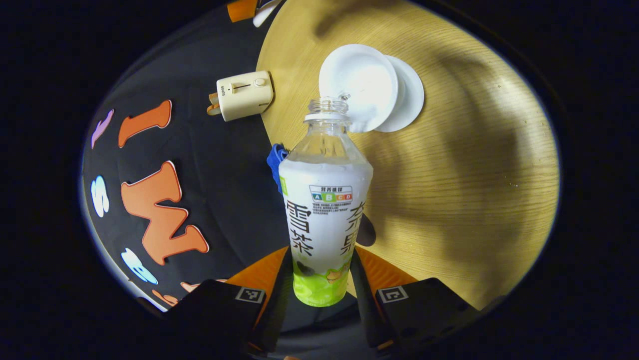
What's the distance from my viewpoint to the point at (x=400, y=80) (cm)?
9 centimetres from the camera.
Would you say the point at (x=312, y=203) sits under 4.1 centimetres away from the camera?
No
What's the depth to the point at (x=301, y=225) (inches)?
Roughly 4 inches.
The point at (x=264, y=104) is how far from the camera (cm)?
33 centimetres or so.
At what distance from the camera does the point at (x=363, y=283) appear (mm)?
It's about 79 millimetres away.
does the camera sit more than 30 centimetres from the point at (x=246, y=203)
Yes
